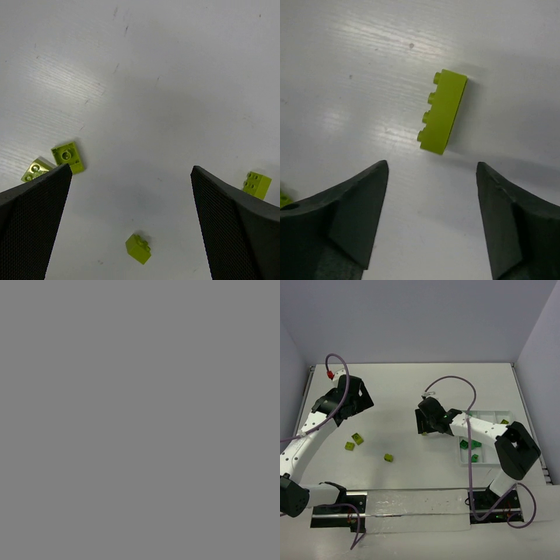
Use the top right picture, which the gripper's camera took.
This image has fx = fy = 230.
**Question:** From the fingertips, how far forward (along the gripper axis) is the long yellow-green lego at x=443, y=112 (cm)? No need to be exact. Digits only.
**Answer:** 4

